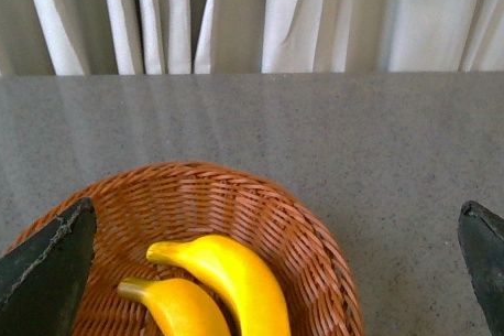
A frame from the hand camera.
In the pointing direction, the distance still to close between the jaws and the banana near (217, 260) is 0.141 m.
For alignment with the banana near (217, 260), the direction of travel is left.
Relative to the jaws, the side-to-side position of the brown wicker basket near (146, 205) is 0.088 m left.
In the camera picture, the jaws need to travel toward the banana near (217, 260) by going down.
To be level with the brown wicker basket, the gripper must still advance 0.204 m.
